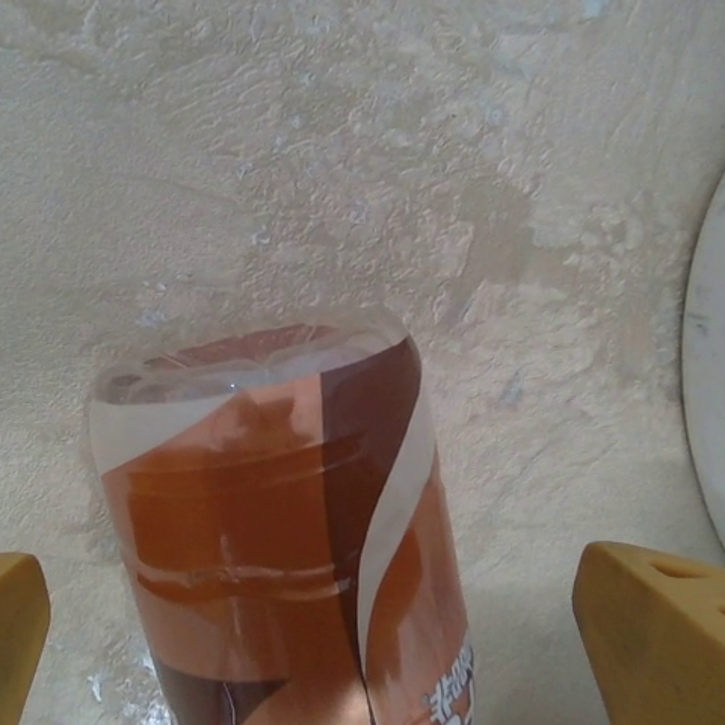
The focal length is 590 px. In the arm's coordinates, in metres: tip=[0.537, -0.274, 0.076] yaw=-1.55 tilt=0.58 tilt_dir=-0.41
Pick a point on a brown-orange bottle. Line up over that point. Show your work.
Brown-orange bottle: at (277, 529)
Going straight down, the gripper lands at: (305, 573)
Gap right in the image ≈ -0.008 m
Gap up in the image ≈ 0.010 m
Image right, in the arm's axes = (cos(yaw), sin(yaw)) = (cos(-1.55), sin(-1.55)) = (0.021, -1.000)
Image up, in the arm's axes = (-sin(yaw), cos(yaw)) = (1.000, 0.021)
Move = gap right × image right + gap up × image up = -0.008 × (0.021, -1.000) + 0.010 × (1.000, 0.021) = (0.010, 0.008) m
New position = tip + move = (0.537, -0.274) + (0.010, 0.008) = (0.547, -0.266) m
Distance to move = √(0.010² + 0.008²) = 0.013 m
Lined up to begin with (within 0.02 m)? 0.013 < 0.02, so yes
